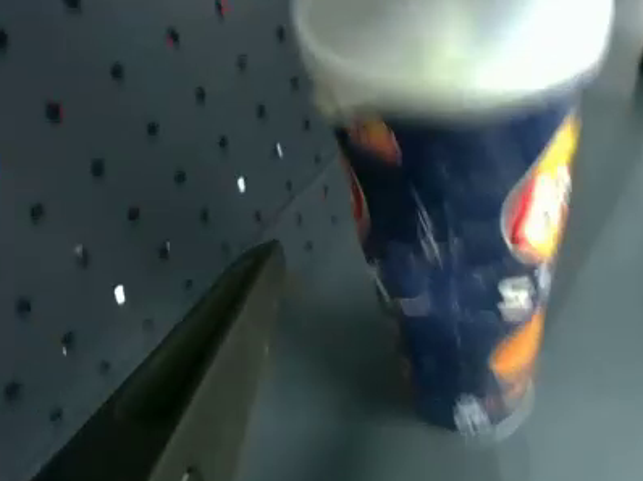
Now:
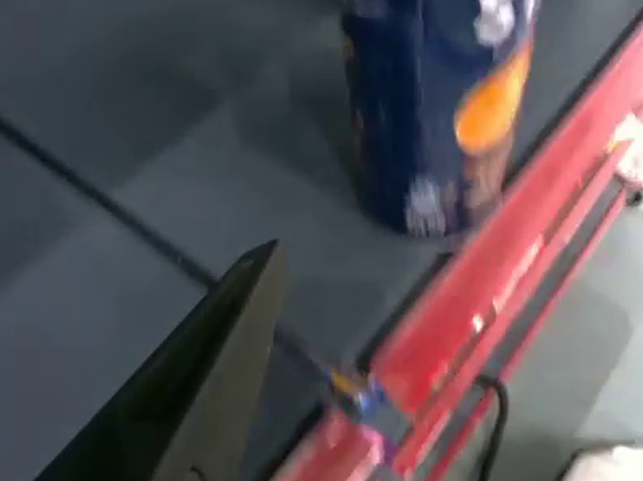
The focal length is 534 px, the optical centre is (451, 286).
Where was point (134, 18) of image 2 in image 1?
[306, 435]
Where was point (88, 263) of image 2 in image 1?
out of view
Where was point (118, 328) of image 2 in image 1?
out of view
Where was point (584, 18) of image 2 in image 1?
out of view
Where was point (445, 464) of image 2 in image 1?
out of view
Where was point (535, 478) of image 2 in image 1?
out of view
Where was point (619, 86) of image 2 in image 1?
out of view
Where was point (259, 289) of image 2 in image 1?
on the gripper
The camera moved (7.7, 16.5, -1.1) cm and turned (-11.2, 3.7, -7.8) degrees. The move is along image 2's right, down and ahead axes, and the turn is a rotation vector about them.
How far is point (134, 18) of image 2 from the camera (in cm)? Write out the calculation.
Same point in image 1: (306, 435)
Lens distortion: small
Corrected for the turn = (306, 435) rotated by (11.2, -3.7, 7.8) degrees = (262, 306)
Parallax in y = 306 - 18 = 288 px
Pixels from centre = 306 - 286 = 20 px
Depth = (focal length * move down - pixels from centre * move ahead) / parallax = (534 * 16.5 - 20 * (-1.1)) / 288 = (8811 - (-22)) / 288 = 8833 / 288 = 30.7 cm
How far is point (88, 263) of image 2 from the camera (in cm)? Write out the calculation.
Same point in image 1: out of view, so can't triangulate
Estimated depth ≈ 23.7 cm
